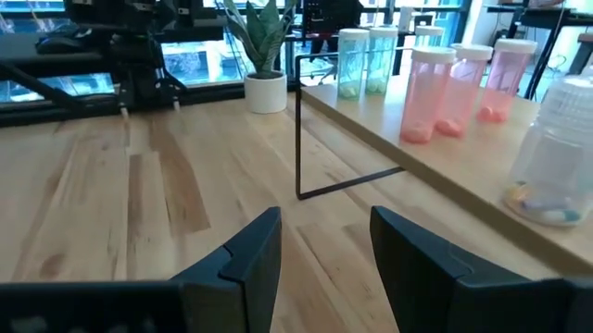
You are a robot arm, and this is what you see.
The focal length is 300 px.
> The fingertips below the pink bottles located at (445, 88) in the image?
yes
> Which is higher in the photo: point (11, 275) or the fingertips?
the fingertips
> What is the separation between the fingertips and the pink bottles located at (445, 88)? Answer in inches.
5.5 inches
